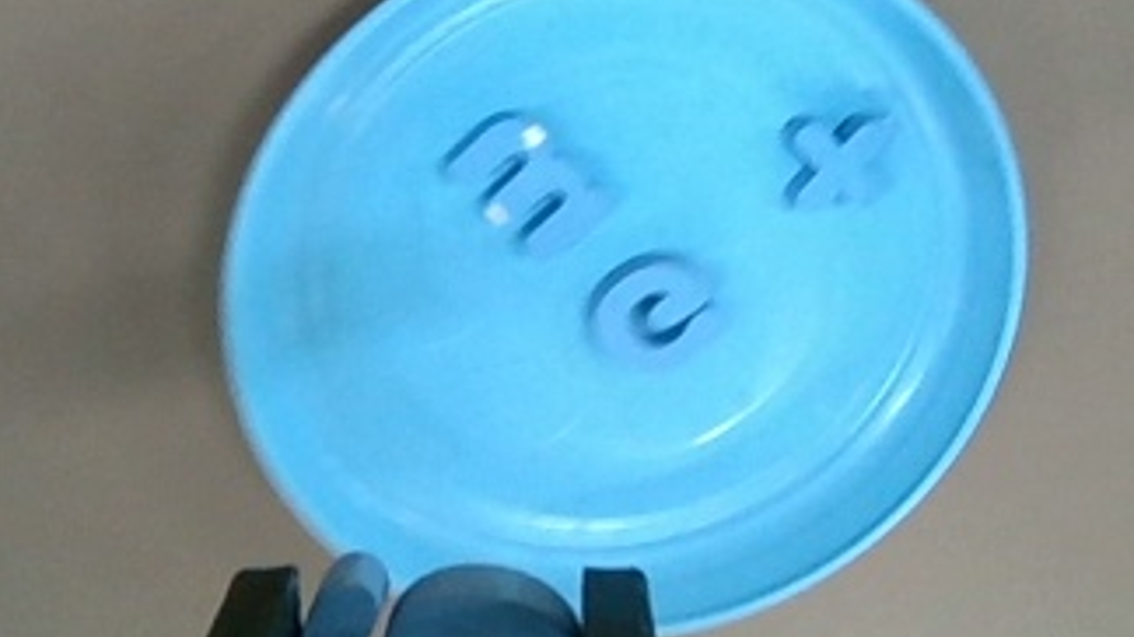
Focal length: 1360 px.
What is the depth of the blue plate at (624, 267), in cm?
34.0
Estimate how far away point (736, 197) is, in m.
0.35
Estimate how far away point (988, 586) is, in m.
0.40
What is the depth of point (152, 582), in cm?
36.9
